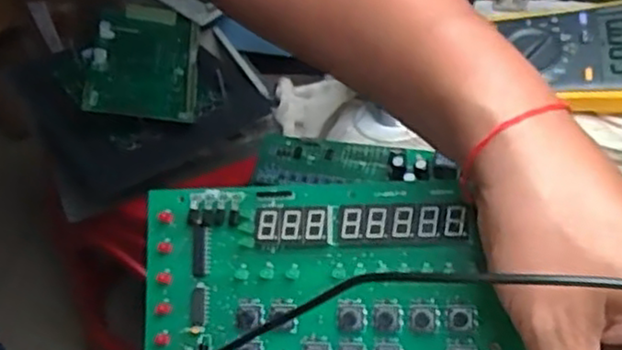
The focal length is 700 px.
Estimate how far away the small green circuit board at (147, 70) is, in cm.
81.1
